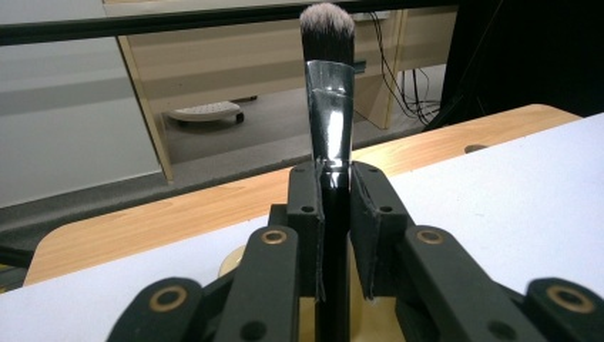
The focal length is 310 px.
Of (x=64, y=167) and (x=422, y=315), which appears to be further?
(x=64, y=167)

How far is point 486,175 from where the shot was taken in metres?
0.362

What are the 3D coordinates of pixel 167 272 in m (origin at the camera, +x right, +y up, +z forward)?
(-0.112, -0.085, 0.257)

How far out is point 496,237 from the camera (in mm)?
284

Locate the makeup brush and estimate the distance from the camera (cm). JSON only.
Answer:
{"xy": [328, 107], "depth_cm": 9.5}

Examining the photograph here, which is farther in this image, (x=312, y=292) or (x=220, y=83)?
(x=220, y=83)

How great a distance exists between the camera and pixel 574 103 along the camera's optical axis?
102.5 cm

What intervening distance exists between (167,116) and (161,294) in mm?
1921

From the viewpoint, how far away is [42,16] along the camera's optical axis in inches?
34.25

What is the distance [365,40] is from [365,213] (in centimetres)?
146.2

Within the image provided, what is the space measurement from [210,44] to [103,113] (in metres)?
0.458

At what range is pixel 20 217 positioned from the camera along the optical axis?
3.788 ft

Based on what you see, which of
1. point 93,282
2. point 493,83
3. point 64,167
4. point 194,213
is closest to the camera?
point 93,282

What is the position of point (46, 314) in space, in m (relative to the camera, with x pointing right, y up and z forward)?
(-0.191, -0.107, 0.229)

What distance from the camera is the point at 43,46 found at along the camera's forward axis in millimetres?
936

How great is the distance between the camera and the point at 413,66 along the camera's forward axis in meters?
1.629

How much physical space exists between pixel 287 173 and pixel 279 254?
13.43 inches

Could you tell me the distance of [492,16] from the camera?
1200 millimetres
